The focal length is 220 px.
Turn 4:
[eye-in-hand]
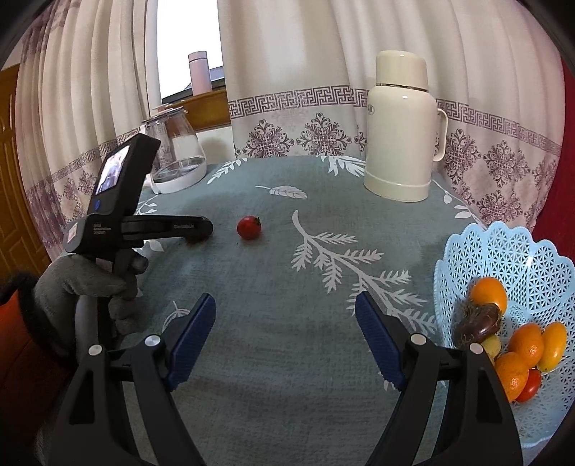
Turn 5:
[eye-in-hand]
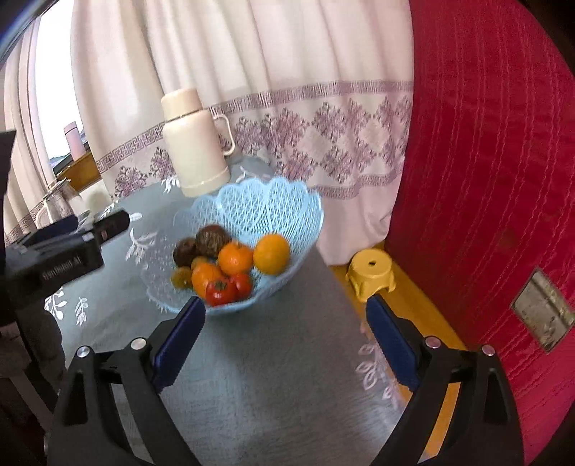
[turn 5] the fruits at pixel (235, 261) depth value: 8.8 inches
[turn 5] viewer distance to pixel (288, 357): 6.2 inches
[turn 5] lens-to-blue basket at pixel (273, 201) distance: 11.8 inches
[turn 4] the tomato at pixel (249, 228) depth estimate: 10.3 inches
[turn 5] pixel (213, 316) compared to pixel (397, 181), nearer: Pixel (213, 316)
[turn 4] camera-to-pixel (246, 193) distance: 15.0 inches
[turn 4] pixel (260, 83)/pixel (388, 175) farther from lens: Pixel (260, 83)
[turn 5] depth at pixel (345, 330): 6.9 inches
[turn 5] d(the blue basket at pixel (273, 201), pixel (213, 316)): 6.7 inches
